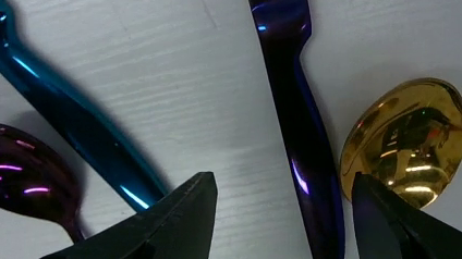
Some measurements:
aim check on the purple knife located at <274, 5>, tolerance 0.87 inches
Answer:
no
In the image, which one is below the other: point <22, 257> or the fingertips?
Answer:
point <22, 257>
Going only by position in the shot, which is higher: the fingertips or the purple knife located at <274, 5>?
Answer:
the purple knife located at <274, 5>
